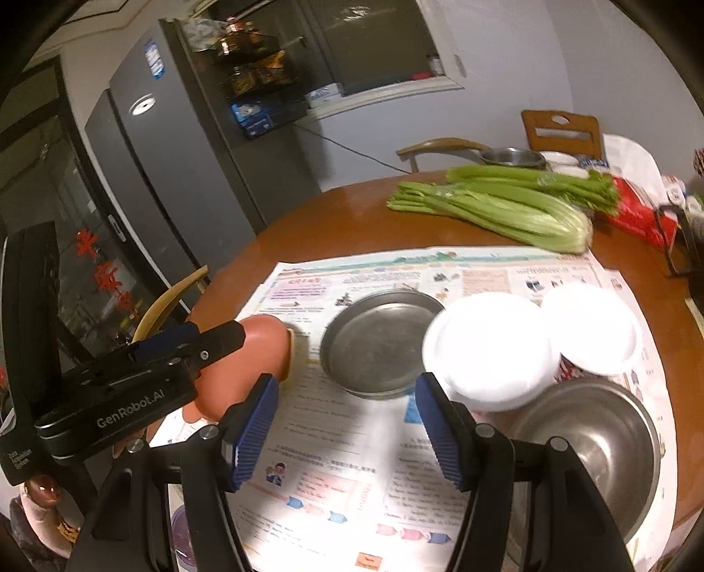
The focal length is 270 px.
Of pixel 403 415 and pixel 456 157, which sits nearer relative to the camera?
pixel 403 415

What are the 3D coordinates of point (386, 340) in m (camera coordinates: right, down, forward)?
(0.040, 0.036, 0.290)

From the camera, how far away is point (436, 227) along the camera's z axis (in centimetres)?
43.8

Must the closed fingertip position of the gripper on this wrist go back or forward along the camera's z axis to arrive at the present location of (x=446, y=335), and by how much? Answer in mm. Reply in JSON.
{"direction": "forward", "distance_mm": 81}

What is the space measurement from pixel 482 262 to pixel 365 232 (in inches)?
9.40

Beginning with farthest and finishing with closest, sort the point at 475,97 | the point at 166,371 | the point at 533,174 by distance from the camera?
the point at 475,97 → the point at 533,174 → the point at 166,371

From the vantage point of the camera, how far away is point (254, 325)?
0.343 m

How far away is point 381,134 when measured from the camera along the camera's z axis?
1198 mm

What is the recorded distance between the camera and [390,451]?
7.85 inches

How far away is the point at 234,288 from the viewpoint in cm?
50.5

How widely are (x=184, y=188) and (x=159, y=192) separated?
0.199m

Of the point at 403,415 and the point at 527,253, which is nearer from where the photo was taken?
the point at 403,415

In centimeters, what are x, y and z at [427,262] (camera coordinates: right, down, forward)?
(11.1, -6.4, 36.7)

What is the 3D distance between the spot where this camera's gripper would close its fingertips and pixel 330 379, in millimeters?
153

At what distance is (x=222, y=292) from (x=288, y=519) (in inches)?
17.82

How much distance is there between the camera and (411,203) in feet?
1.648

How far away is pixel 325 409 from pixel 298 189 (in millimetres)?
1294

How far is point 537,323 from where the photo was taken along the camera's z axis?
0.179 meters

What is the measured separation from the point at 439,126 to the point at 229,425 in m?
1.475

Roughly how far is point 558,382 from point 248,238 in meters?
1.099

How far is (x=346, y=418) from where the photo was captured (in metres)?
0.236

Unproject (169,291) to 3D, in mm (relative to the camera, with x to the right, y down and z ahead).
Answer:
(-591, -54, 742)

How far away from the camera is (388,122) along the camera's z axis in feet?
3.743

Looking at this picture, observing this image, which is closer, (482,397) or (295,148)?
(482,397)

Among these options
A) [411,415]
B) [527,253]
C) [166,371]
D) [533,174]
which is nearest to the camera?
[166,371]

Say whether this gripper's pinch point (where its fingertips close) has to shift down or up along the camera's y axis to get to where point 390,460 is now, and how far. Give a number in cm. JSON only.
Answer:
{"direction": "down", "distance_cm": 8.9}

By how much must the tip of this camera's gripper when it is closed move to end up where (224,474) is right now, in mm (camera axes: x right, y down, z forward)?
(-37, 12, -68)
